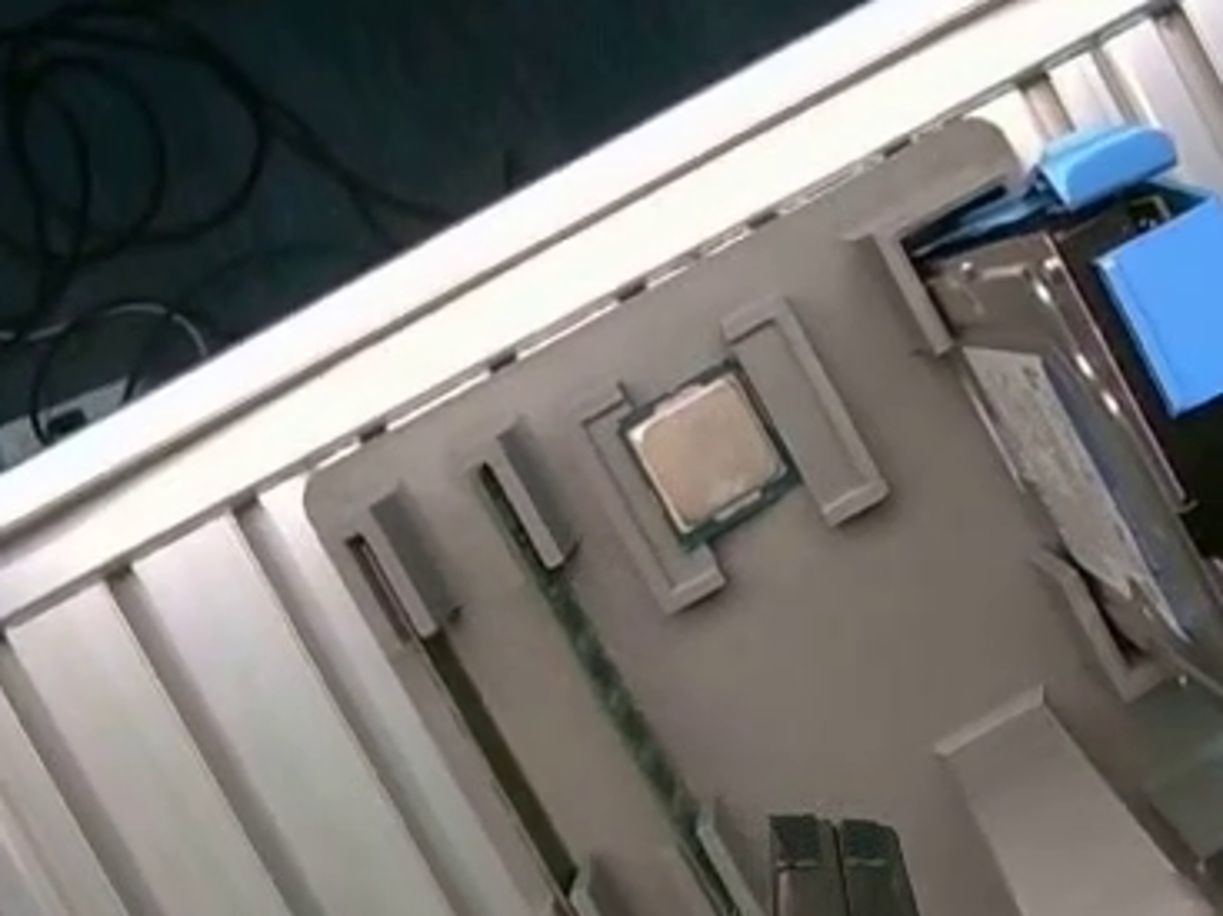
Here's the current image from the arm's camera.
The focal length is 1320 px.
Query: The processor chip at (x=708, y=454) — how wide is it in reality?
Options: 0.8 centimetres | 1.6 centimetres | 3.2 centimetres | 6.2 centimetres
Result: 3.2 centimetres
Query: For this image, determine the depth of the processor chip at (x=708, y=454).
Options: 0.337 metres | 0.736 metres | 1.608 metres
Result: 0.337 metres
